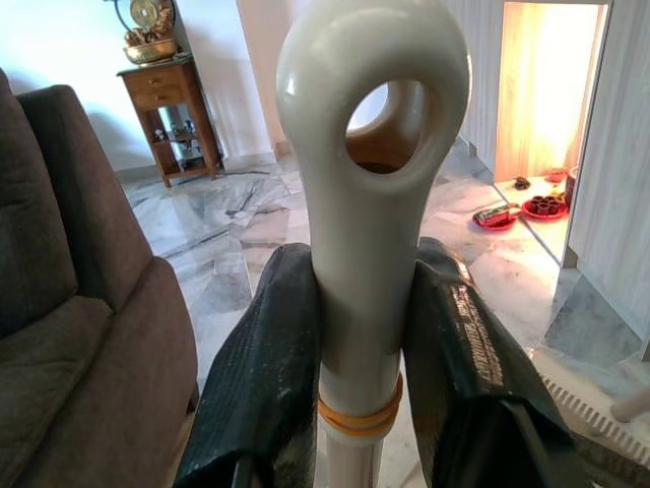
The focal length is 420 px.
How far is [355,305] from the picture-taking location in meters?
0.080

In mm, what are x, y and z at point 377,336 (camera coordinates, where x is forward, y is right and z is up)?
(85, 10, -19)

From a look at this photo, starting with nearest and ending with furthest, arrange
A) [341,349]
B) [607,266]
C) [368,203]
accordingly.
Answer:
[368,203], [341,349], [607,266]

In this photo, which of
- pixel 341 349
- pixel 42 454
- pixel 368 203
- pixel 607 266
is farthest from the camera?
pixel 607 266

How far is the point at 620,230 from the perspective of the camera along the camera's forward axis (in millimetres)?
1014

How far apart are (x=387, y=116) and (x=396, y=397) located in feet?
0.235

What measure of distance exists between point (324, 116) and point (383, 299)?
0.037 m

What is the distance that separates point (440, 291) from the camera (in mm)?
76

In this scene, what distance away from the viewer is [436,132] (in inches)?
2.60

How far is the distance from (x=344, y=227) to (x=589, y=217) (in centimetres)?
129.2

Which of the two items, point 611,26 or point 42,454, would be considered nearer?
point 42,454

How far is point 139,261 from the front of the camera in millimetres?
858

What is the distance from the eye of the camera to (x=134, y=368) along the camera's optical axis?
78.8 centimetres

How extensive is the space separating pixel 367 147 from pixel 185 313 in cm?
95.7

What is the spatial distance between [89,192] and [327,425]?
0.844 m

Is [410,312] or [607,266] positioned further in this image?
[607,266]

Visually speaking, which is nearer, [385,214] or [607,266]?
[385,214]

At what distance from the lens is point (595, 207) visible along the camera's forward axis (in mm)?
1106

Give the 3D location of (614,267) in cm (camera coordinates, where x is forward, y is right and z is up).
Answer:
(105.5, 73.7, -6.2)

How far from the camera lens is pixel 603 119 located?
40.26 inches

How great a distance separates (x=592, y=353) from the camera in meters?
1.030

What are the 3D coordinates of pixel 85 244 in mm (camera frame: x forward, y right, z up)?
(789, -461, -1)

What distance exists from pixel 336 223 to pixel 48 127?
35.64 inches
